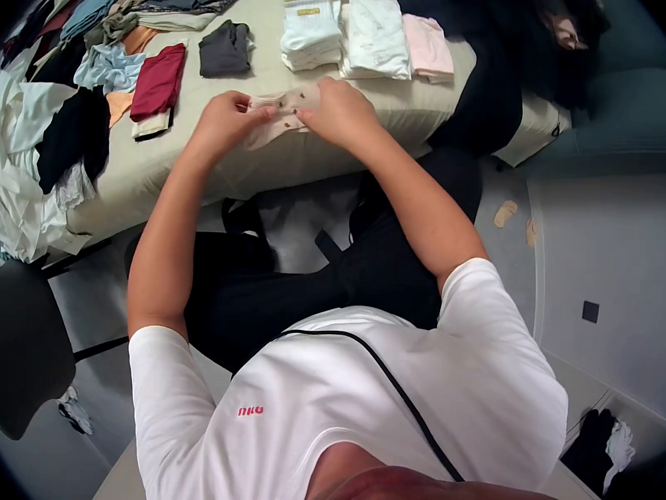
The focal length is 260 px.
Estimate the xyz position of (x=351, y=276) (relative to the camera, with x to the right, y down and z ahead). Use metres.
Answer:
(0.031, 0.044, 0.427)

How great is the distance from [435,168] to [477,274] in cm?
21.3

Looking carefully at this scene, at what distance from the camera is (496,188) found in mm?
959

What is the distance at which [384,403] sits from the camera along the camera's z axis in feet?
0.669

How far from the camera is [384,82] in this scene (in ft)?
1.243

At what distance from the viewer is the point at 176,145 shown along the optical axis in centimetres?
36.9

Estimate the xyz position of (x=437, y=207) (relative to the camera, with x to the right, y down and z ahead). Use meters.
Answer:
(0.133, -0.054, 0.305)

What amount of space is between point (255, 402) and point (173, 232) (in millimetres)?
222

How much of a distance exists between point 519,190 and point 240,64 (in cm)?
118.9

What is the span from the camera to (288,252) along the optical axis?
2.932 feet

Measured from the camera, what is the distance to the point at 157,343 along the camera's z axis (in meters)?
0.237

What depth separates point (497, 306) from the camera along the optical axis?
252mm

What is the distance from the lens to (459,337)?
0.818 feet

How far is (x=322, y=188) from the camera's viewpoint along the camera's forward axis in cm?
133.0

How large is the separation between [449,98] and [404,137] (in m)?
0.127

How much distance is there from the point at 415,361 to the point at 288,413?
138mm

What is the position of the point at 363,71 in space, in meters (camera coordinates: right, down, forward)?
(0.049, -0.286, 0.336)

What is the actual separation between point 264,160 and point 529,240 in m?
1.213
